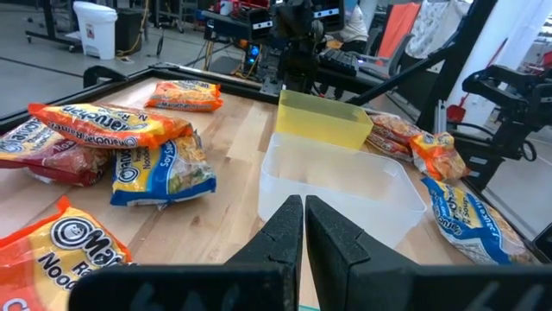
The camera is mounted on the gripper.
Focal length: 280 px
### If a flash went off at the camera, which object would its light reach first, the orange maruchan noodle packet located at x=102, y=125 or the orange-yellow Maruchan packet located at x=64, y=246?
the orange-yellow Maruchan packet

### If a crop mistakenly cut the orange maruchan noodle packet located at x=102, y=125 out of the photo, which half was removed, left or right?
left

